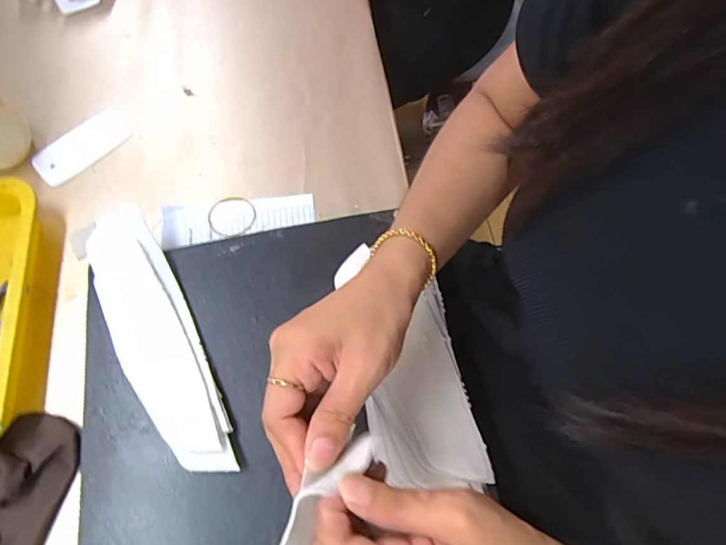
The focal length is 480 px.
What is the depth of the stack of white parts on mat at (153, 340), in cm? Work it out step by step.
Endpoints: (109, 214), (204, 473)
Real size ≈ 22.7 cm
Size in pixels = √((204 − 109)² + (473 − 214)²) = 276 px
Depth = focal length × real size ÷ size in pixels = 480 × 22.7 ÷ 276 = 39.5 cm
